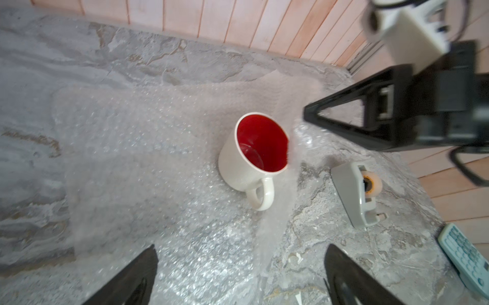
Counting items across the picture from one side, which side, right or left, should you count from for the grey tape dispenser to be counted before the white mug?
Right.
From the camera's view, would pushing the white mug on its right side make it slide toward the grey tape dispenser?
No.
